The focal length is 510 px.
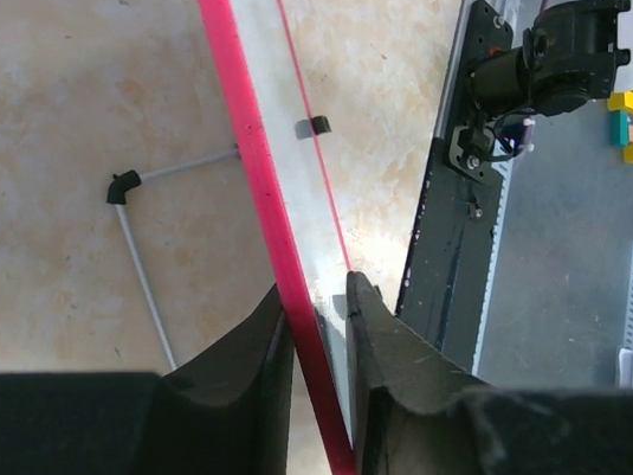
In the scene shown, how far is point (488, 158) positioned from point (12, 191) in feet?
1.416

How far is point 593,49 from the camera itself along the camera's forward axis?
16.33 inches

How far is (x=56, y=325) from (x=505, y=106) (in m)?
0.440

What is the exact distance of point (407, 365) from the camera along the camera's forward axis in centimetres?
8.1

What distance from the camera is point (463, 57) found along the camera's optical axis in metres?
0.530

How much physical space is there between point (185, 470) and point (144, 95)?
0.323 meters

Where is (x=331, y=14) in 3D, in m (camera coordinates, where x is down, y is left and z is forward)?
(-0.191, -0.013, 0.431)

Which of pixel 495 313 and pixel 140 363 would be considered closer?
pixel 140 363

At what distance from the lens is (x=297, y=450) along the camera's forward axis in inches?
15.77

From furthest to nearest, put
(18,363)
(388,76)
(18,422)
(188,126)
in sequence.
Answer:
(388,76), (188,126), (18,363), (18,422)

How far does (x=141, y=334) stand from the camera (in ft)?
1.074

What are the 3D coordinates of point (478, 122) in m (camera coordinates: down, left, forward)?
(-0.121, -0.170, 0.531)

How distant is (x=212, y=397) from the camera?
0.065 meters

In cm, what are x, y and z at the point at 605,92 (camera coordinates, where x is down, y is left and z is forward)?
(-12.6, -25.1, 43.5)

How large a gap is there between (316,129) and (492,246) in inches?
10.14

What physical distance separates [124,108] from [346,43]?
0.683ft

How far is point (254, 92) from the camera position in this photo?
0.349 feet

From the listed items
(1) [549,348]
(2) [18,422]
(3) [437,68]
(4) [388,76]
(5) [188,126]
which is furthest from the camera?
(1) [549,348]

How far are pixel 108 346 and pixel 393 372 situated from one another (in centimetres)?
27.9

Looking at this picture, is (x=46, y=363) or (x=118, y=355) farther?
(x=118, y=355)

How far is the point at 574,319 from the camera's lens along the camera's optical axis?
0.657 meters

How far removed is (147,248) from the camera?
0.331 m

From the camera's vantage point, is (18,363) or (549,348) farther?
(549,348)
